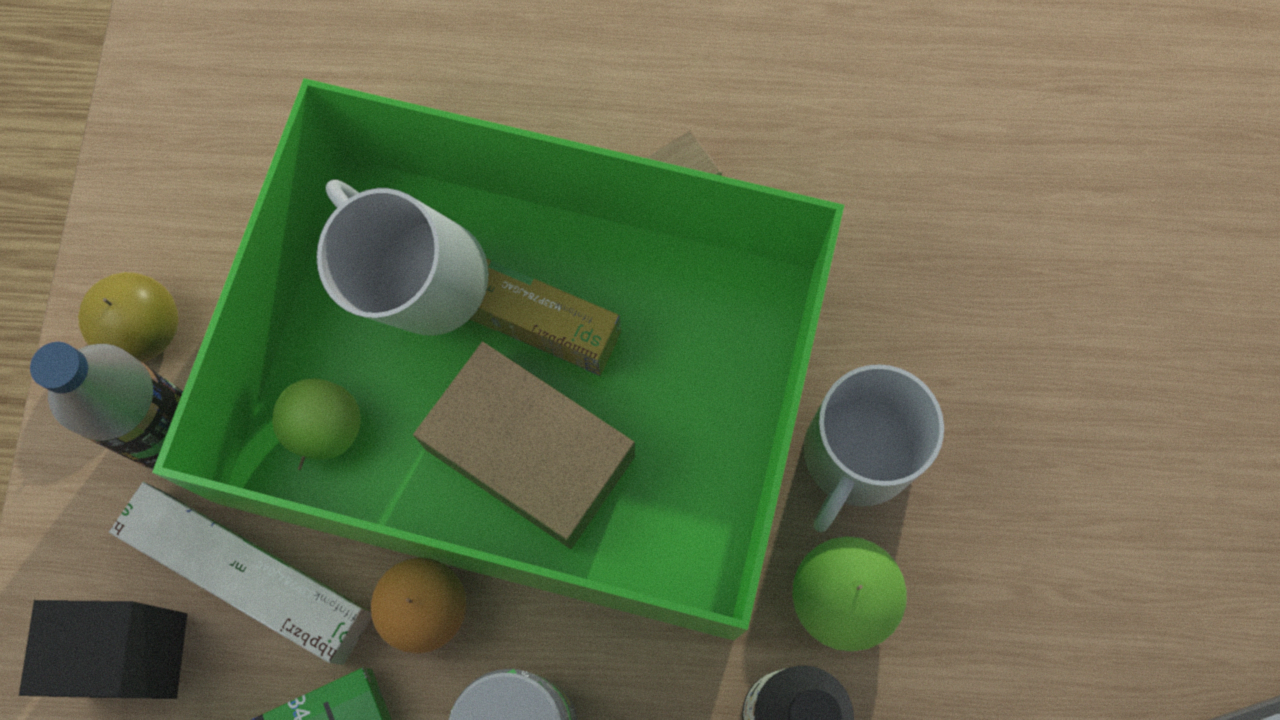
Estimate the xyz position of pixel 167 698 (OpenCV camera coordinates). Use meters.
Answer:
(-0.332, 0.238, 0.828)

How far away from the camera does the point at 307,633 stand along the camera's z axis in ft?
2.682

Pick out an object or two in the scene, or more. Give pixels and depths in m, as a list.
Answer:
- box [242, 574]: 0.829 m

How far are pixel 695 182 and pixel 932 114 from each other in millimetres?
257

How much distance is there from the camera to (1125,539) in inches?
34.47

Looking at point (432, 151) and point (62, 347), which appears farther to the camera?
point (432, 151)

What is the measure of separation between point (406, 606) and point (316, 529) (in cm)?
11.5

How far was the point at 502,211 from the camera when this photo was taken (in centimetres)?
95.0

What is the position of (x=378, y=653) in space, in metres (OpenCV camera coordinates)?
(-0.190, 0.213, 0.854)

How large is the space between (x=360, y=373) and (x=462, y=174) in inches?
6.94

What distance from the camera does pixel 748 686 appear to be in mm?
847

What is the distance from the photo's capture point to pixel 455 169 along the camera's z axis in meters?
0.929

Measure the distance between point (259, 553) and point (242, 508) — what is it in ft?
0.155

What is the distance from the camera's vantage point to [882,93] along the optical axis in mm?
983

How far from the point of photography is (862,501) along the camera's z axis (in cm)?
86.5

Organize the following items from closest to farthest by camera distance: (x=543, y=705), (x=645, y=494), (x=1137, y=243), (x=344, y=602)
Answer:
1. (x=543, y=705)
2. (x=344, y=602)
3. (x=645, y=494)
4. (x=1137, y=243)

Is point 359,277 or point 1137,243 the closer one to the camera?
point 359,277

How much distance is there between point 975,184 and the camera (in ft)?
3.145
